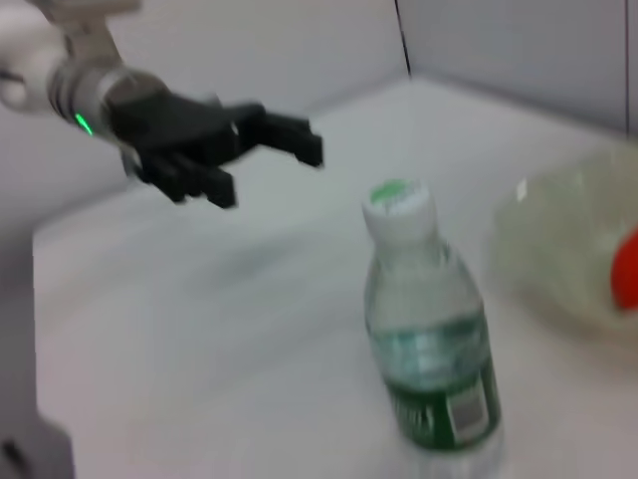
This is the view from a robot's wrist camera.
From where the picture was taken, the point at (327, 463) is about 37.6cm away.
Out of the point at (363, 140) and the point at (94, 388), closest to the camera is the point at (94, 388).
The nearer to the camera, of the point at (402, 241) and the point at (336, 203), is the point at (402, 241).
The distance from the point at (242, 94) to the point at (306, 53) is 11.2cm.
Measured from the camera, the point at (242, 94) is 87.1cm away.
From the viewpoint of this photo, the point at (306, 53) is 88.6cm away.
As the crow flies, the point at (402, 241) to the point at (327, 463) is 17.6cm.
